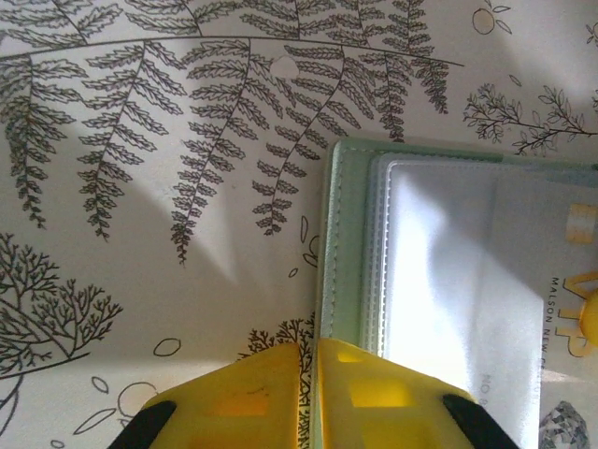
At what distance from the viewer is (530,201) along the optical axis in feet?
0.36

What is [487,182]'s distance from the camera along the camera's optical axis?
0.10m

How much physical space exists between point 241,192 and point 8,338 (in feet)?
0.19

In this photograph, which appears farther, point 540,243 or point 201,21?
point 540,243

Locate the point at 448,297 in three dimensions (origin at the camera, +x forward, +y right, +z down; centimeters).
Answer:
(10.2, 4.1, 2.1)

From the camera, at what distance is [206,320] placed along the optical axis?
9.0 centimetres

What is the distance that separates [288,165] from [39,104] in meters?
0.06

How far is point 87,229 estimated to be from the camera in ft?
0.27

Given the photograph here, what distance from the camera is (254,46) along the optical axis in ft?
0.30

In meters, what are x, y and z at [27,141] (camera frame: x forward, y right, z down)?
(0.076, -0.058, -0.018)

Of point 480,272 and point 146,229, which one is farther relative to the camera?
point 480,272

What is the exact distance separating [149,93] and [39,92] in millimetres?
22

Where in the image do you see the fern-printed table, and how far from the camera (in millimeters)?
(140, 140), 83 millimeters

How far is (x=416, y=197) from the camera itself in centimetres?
9.7

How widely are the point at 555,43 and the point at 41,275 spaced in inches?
6.53

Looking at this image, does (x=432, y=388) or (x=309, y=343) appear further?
(x=309, y=343)

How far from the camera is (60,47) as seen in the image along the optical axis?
0.253 ft

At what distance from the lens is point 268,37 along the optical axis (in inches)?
3.60
